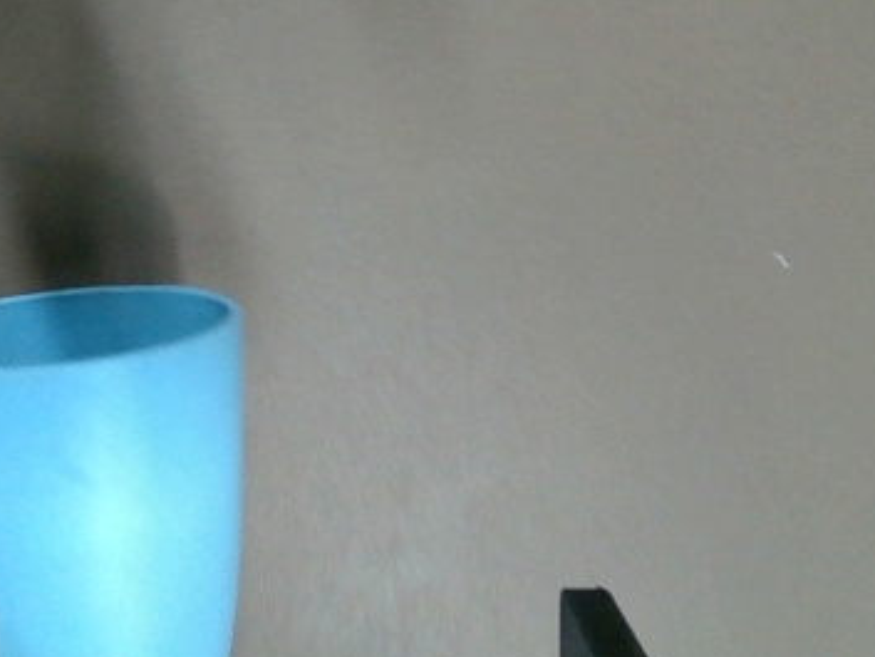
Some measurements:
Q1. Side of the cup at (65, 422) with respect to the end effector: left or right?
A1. left

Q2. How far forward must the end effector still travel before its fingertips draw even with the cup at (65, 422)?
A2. 13 mm

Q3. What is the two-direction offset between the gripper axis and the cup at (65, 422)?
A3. 39 mm to the left, 29 mm up

